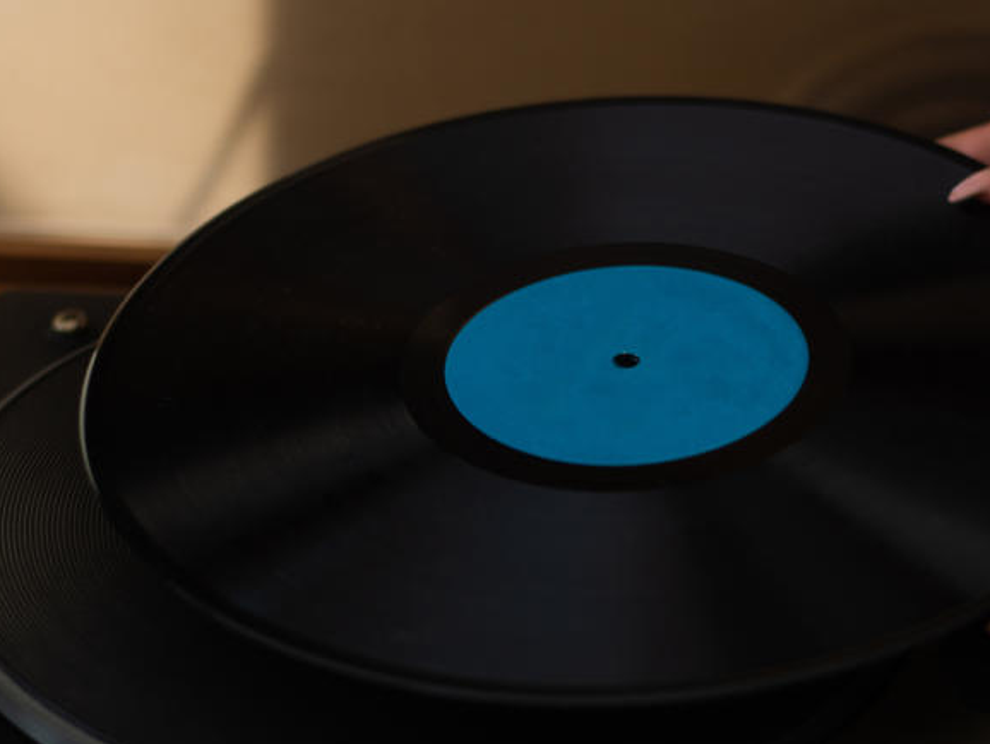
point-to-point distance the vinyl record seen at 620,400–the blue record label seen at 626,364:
17 millimetres.
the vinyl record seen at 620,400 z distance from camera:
759 millimetres.
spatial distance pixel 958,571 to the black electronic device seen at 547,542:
107 millimetres.
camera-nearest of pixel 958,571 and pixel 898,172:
Pixel 958,571.
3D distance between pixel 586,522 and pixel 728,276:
123 millimetres.
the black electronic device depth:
712 millimetres.
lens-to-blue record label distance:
772 millimetres.
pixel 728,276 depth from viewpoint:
804 millimetres.
